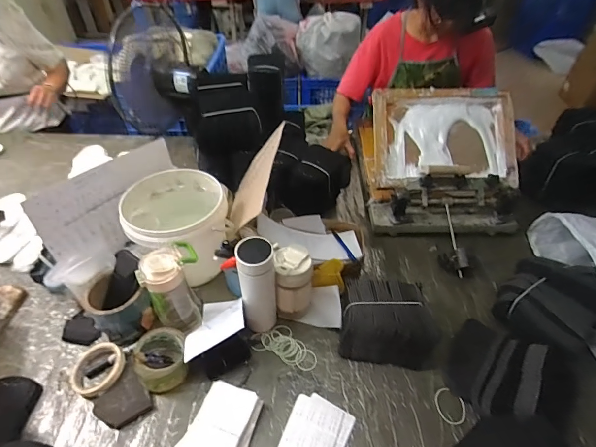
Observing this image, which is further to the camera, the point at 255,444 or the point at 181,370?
the point at 181,370

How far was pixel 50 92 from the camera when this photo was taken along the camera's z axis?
1.273m

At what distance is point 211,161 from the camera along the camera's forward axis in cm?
92.8

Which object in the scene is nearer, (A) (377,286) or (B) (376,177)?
(A) (377,286)

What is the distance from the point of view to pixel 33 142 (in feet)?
3.939

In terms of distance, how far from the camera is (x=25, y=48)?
1.280m

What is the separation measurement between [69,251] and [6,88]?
38.10 inches

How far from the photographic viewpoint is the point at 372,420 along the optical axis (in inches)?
23.41

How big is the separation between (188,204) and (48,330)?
1.268ft

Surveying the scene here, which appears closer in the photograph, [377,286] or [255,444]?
[255,444]

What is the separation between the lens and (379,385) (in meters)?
0.640

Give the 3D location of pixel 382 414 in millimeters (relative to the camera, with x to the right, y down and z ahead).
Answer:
(147, 331, 601)

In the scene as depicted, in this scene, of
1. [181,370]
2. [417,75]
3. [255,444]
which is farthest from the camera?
[417,75]

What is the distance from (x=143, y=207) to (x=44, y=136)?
78.1 cm

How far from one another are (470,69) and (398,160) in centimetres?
47.0

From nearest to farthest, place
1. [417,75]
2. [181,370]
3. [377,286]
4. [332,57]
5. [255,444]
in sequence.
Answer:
1. [255,444]
2. [181,370]
3. [377,286]
4. [417,75]
5. [332,57]

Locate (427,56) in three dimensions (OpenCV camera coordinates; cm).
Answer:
(41.8, -53.9, 111.9)

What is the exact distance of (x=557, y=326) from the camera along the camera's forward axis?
2.004 feet

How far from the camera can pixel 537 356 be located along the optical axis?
59.9cm

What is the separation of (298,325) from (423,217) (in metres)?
0.431

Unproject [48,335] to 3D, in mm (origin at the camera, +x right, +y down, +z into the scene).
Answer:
(-514, 231, 715)

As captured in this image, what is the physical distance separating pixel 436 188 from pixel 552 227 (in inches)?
10.21

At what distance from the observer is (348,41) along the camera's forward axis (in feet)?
6.863
